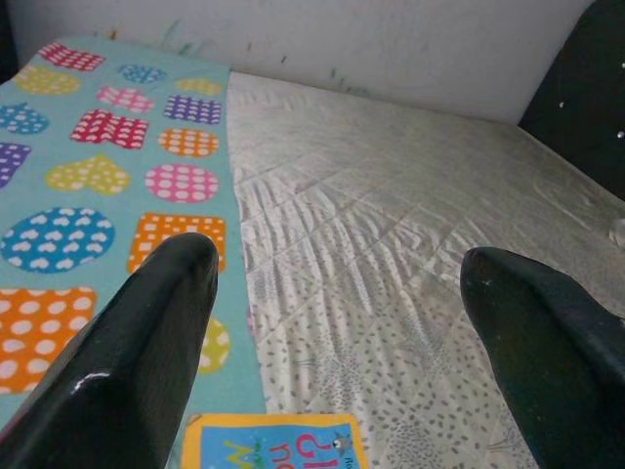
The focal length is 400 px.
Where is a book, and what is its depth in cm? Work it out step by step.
Position in the image: (274, 443)
Endpoints: (184, 441), (361, 441)
Apparent size = 361 - 184 = 177 px
Actual size: about 17.4 cm
Distance = focal length * actual size / apparent size = 400 * 17.4 / 177 = 39.3 cm
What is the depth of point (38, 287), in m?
0.464
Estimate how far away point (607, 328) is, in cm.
6.2
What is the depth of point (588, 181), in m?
1.284
